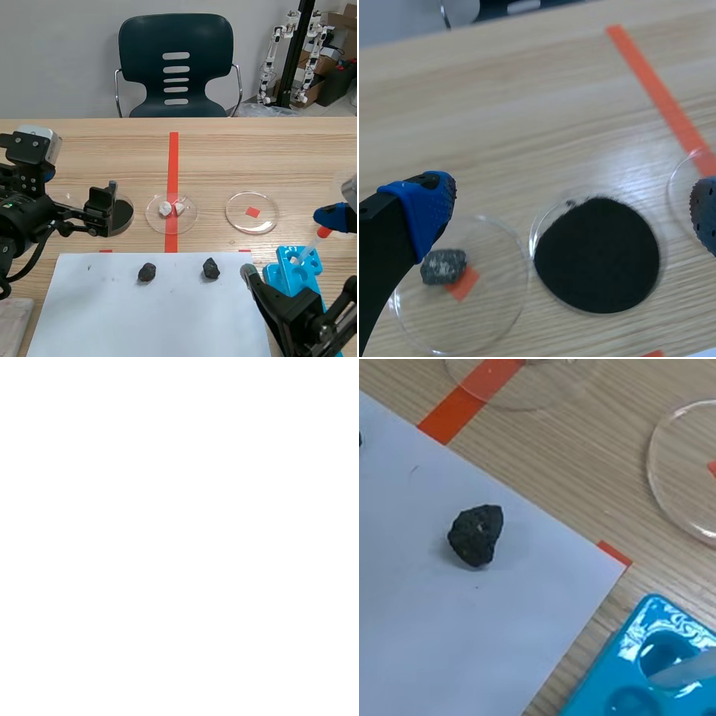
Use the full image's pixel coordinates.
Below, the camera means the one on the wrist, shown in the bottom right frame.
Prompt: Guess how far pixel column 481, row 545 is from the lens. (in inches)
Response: 11.0in

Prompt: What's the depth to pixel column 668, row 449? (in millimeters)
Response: 326mm

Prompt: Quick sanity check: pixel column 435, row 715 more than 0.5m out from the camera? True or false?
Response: False

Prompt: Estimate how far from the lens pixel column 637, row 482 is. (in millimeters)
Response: 317mm

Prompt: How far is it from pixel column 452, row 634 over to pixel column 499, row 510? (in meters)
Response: 0.063m

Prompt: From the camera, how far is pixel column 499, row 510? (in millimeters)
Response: 289mm

